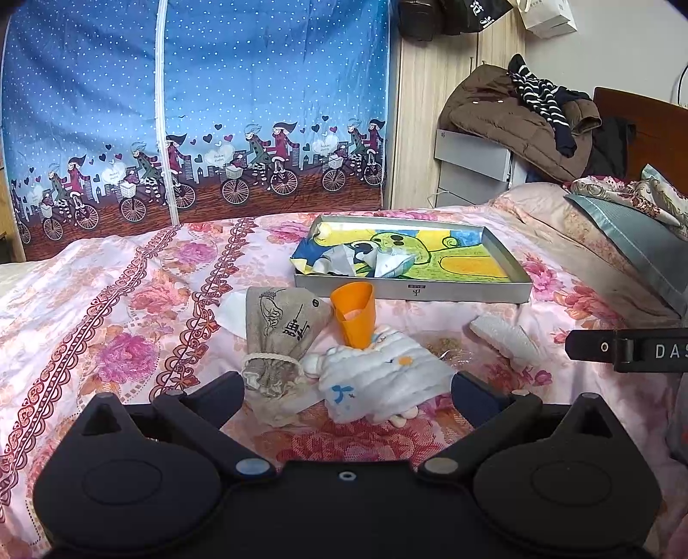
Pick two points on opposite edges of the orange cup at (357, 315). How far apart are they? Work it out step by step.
Physical span ≈ 4.5 cm
Edges: (336, 318), (375, 313)
Span in the image = √((375 − 336)² + (318 − 313)²) = 39 px
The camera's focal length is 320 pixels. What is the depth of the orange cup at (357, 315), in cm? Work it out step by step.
Depth = focal length × physical span / span in the image = 320 × 4.5 / 39 = 36.9 cm
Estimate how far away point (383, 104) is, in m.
1.12
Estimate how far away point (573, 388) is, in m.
0.30
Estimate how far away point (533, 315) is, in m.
0.42
